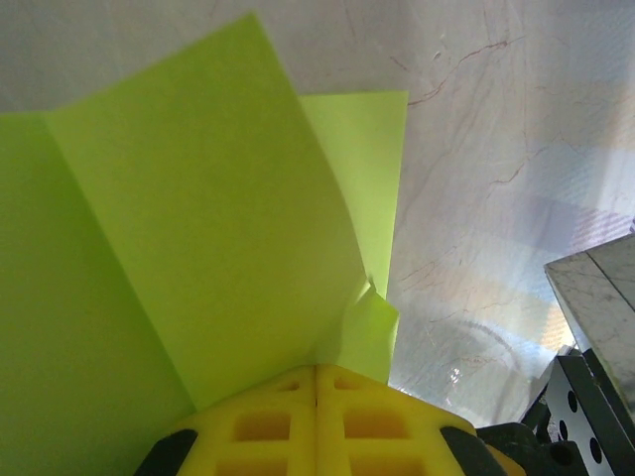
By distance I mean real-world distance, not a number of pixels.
> Can you estimate how far the point at (501,187) is from the point at (609,214)?
Approximately 27.8cm.
> How far is the point at (483,260) from the point at (360,321)?
Approximately 7.7cm.
> From the camera's viewpoint, is the point at (483,260) closer in than the point at (433,102)? (Y/N)
N.
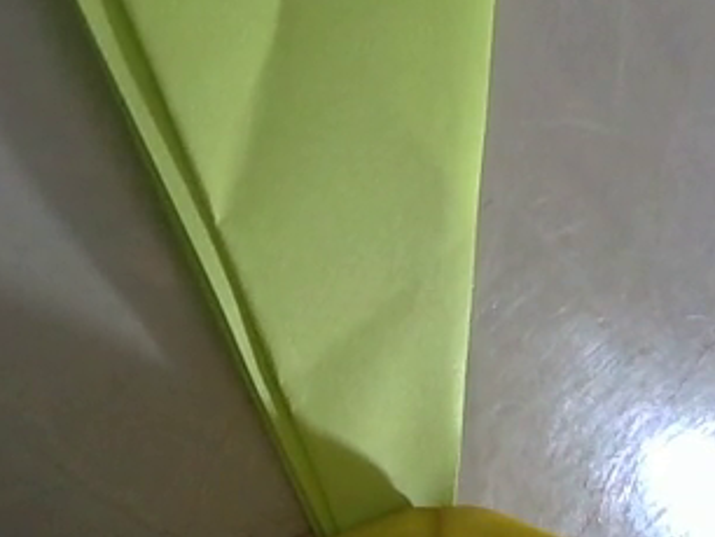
> Can you estimate how far the point at (410,239) is from the point at (370,264)?
Approximately 0.4cm.
> How far is the point at (237,449) from the point at (304,388)?
Approximately 0.8cm.
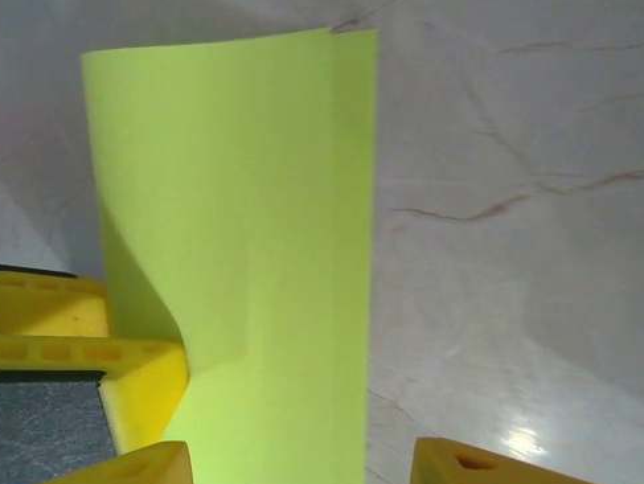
> Can you estimate how far the point at (281,407) is from the point at (437,160)?
Approximately 8.7cm.
> How far is the point at (438,183) from the point at (390,351)?
Approximately 4.4cm.
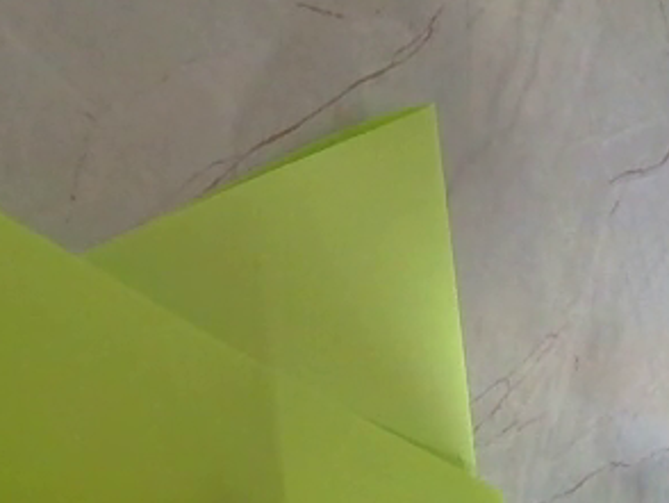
> Can you estimate how far the point at (631,244) is from the point at (610,342)?
Approximately 1.7cm.
> How far is the point at (349,440) from the point at (626,1)?
Approximately 8.3cm.
